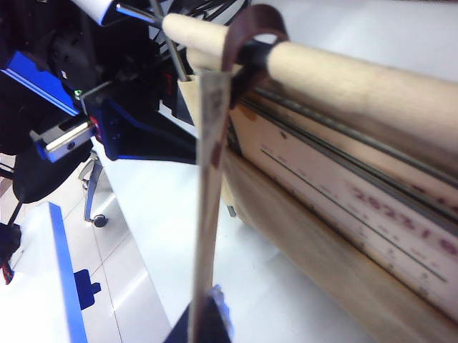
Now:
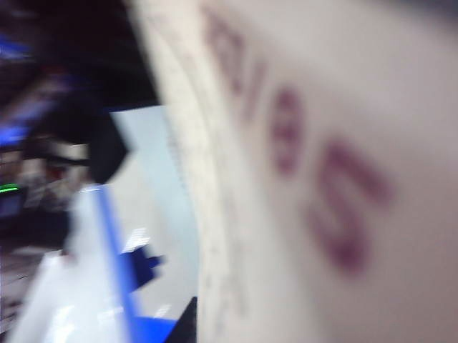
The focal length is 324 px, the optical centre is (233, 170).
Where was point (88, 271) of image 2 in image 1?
[30, 289]
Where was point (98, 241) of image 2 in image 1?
[47, 259]
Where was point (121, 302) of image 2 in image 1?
[72, 319]
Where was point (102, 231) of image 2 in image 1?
[54, 250]
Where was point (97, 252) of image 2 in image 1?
[45, 270]
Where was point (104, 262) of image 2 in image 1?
[54, 280]
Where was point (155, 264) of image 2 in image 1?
[96, 289]
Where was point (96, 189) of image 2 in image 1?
[50, 207]
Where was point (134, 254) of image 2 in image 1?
[80, 276]
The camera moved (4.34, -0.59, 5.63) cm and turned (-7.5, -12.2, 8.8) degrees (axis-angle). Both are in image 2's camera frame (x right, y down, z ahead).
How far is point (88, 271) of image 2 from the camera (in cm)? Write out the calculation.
Match in image 1: (30, 289)
Lens distortion: small
Without the rotation = (30, 289) rotated by (7.5, 12.2, -8.8) degrees = (136, 255)
Shift in x = 136 - 88 = 48 px
Pixels from centre = 136 - 233 = -97 px
Depth = (focal length × move right - pixels from centre × move ahead) / shift = (324 × 4.34 - (-97) × 5.63) / 48 = (1406.16 - (-546.11)) / 48 = 1952.27 / 48 = 40.7 cm
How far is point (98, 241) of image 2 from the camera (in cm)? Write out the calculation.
Match in image 1: (47, 259)
Lens distortion: small
Without the rotation = (47, 259) rotated by (7.5, 12.2, -8.8) degrees = (144, 228)
Shift in x = 144 - 98 = 46 px
Pixels from centre = 144 - 233 = -89 px
Depth = (focal length × move right - pixels from centre × move ahead) / shift = (324 × 4.34 - (-89) × 5.63) / 46 = (1406.16 - (-501.07)) / 46 = 1907.23 / 46 = 41.5 cm
